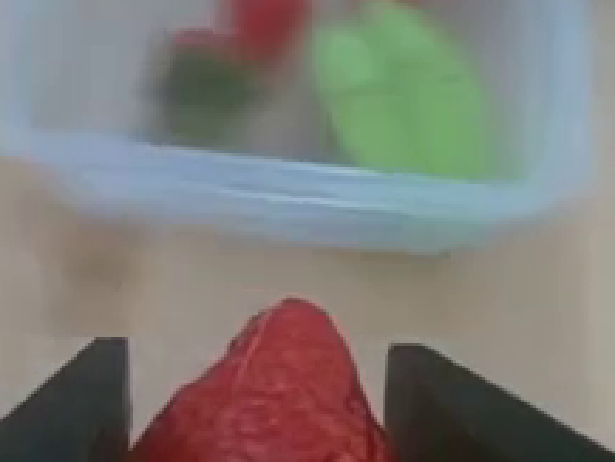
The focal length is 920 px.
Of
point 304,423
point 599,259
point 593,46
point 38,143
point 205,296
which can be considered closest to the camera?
point 304,423

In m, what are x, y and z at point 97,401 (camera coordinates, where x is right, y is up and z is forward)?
(-0.021, -0.017, 0.088)

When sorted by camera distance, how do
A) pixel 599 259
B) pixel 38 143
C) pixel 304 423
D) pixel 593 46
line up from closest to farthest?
pixel 304 423
pixel 38 143
pixel 599 259
pixel 593 46

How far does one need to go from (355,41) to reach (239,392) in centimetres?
22.0

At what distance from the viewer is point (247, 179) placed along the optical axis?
0.799 feet

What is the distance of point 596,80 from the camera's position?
35.9 centimetres

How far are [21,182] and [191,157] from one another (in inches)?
3.63

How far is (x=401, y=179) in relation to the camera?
0.25 meters

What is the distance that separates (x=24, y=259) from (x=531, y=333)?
0.540 feet

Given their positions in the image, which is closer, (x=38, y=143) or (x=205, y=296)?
(x=38, y=143)

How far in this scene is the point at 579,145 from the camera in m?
0.26

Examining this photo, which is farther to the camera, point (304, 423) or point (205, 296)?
point (205, 296)

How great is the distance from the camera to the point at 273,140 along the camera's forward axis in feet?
1.03

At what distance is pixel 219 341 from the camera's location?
289mm

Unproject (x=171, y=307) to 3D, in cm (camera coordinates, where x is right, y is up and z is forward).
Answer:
(-4.4, -2.5, 29.3)

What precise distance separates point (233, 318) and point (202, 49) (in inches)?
3.76

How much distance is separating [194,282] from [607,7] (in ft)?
0.65

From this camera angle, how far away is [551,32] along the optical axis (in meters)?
0.28

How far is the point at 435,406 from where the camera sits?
91 millimetres

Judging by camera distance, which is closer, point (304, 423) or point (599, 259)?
point (304, 423)

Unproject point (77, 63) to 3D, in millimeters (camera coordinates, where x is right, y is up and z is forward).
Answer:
(-82, 59, 321)

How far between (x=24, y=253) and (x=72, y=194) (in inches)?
1.06

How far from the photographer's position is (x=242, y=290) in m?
0.30
